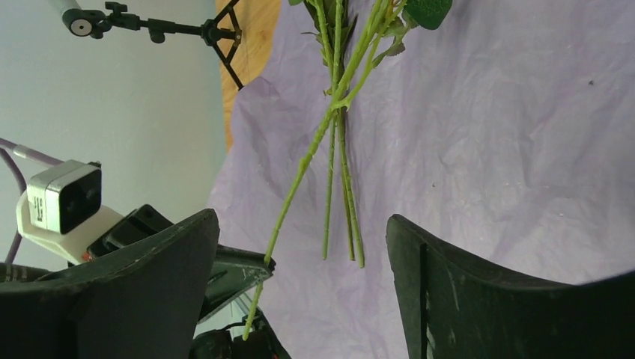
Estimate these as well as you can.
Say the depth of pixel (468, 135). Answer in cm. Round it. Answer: 20 centimeters
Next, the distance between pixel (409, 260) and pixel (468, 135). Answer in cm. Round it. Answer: 12 centimeters
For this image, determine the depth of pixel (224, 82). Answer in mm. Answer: 740 millimeters
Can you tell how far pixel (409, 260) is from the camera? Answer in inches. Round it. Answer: 4 inches
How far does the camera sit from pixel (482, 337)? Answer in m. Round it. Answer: 0.06 meters
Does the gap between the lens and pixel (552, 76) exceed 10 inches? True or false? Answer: False
